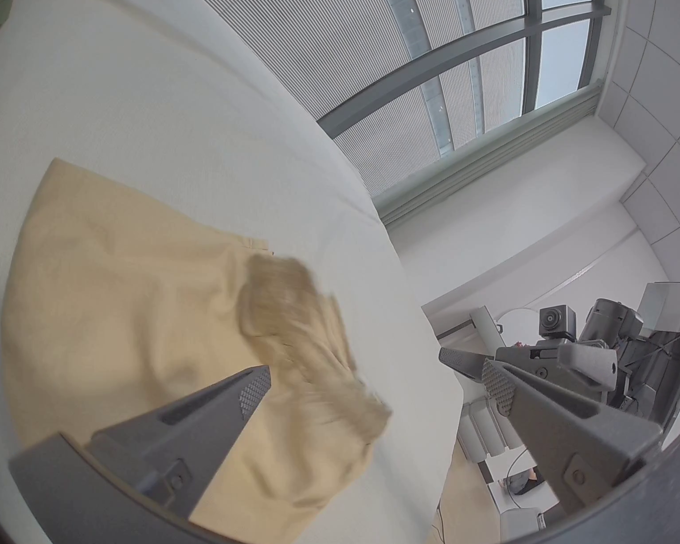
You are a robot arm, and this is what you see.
Q: Please give distance of the spot at [355, 46] from the spot at [396, 50]. Use centimetres. Number only.
A: 24.1
Q: Check whether the distance from the camera to the spot at [399, 425] is below 60 cm. True or false?
A: True
Q: Is the spot at [396, 50] nearer the camera than the spot at [174, 129], or is it the reverse?
A: spot at [174, 129]
Q: how far the spot at [399, 425] from the spot at [572, 279]
Use centimetres. Number only.
A: 270.8
Q: Is the distance from the camera to the spot at [572, 279] smaller than the distance from the camera to the spot at [355, 46]? True or false?
A: False
Q: Quick sanity check: the spot at [470, 395] more than 80 cm out from the camera? True or false?
A: True
Q: Estimate the distance from the camera to the spot at [403, 48]. Use centimetres. Number only.
A: 88.3
